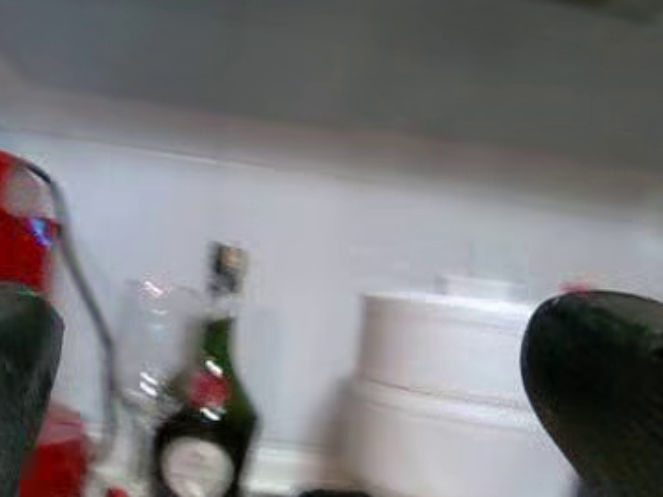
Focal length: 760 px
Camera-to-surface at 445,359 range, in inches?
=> 23.3 inches
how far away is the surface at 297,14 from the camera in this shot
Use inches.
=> 33.1 inches
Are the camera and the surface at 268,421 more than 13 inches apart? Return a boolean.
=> true
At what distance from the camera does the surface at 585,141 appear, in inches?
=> 36.0 inches
